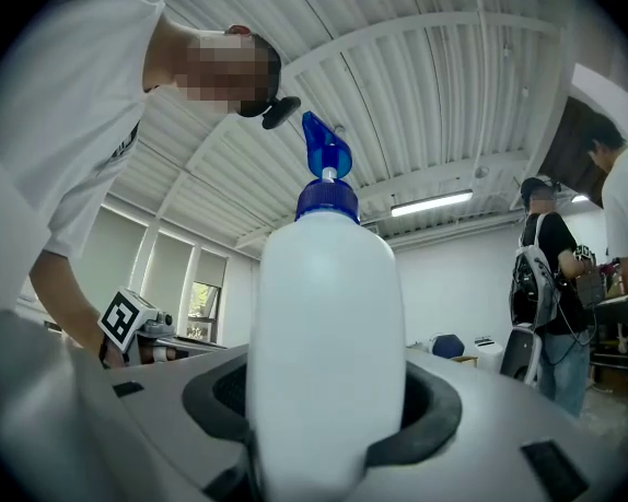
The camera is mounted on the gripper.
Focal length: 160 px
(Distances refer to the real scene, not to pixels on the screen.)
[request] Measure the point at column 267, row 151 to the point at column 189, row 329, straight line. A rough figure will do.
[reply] Going straight from the point at column 267, row 151 to the point at column 189, row 329 covers 12 ft.
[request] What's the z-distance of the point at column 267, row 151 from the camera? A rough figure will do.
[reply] The distance between the lens and the point at column 267, row 151 is 6 ft.
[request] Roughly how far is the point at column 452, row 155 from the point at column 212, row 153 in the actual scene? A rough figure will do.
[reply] The distance separating the point at column 452, row 155 and the point at column 212, row 153 is roughly 10 ft.
